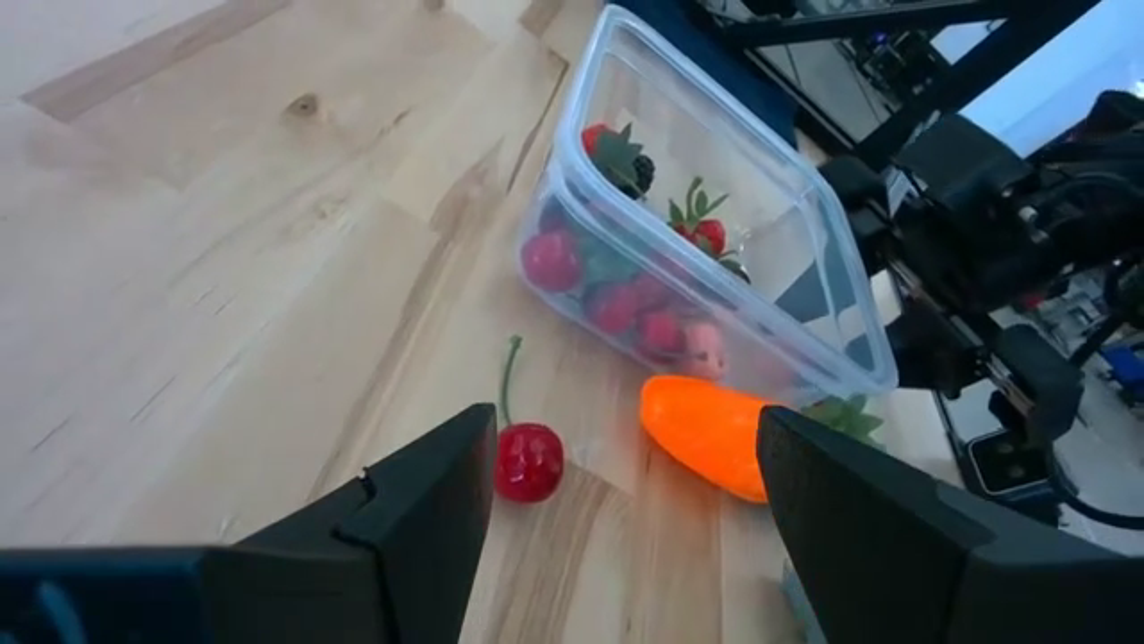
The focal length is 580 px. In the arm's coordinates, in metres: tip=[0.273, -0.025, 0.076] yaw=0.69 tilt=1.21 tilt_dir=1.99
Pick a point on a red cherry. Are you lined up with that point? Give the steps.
Red cherry: at (529, 462)
Where the gripper would land if it went straight down: (467, 545)
Gap right in the image ≈ 0.007 m
Gap up in the image ≈ 0.020 m
Image right, in the arm's axes = (cos(yaw), sin(yaw)) = (cos(0.69), sin(0.69)) = (0.771, 0.637)
Image up, in the arm's axes = (-sin(yaw), cos(yaw)) = (-0.637, 0.771)
Move = gap right * image right + gap up * image up = 0.007 * (0.771, 0.637) + 0.020 * (-0.637, 0.771) = (-0.007, 0.020) m
Target = tip + move = (0.273, -0.025) + (-0.007, 0.020) = (0.266, -0.005) m
Length of the move = sqrt((-0.007)^2 + 0.020^2) = 0.021 m
Lined up (within 0.02 m)? 0.021 >= 0.02, so no
